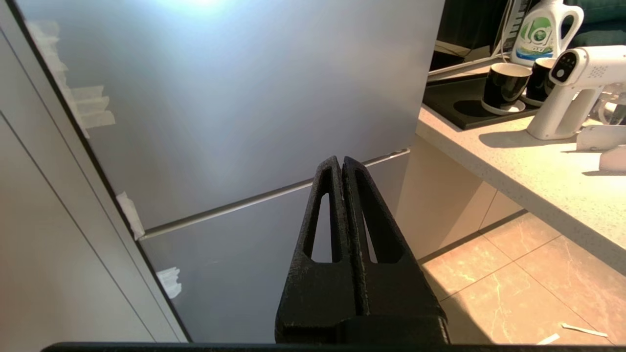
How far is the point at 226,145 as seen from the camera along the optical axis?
20.76 inches

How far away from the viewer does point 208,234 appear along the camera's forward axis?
0.616m

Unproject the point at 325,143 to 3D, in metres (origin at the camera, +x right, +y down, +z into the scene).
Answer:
(0.026, -0.063, 0.622)

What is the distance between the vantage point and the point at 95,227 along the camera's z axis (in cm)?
59.8

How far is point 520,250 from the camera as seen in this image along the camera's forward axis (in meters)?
1.452

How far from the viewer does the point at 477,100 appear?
2.677ft

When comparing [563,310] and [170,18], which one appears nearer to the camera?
[170,18]

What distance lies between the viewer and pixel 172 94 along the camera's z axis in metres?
0.443

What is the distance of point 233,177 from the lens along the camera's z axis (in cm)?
57.0

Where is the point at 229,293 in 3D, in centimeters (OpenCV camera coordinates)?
(-19.8, 27.6, 74.7)

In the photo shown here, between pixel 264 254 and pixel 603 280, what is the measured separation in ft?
4.958

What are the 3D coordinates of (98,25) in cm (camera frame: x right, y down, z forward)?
(-24.7, -17.4, 36.4)

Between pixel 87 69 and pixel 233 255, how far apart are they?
0.436 meters

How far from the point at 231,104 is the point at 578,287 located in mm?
1599

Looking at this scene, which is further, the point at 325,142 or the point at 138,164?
the point at 325,142

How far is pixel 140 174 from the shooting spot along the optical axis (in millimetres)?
489

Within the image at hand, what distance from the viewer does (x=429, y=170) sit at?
95.2 centimetres

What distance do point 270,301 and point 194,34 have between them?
67.9 cm

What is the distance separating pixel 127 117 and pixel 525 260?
1625mm

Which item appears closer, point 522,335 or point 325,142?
point 325,142

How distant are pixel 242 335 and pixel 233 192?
1.681 ft

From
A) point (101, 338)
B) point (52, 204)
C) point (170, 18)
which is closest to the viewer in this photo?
point (170, 18)

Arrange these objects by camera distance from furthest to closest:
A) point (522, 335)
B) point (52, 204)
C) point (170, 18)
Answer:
point (522, 335), point (52, 204), point (170, 18)
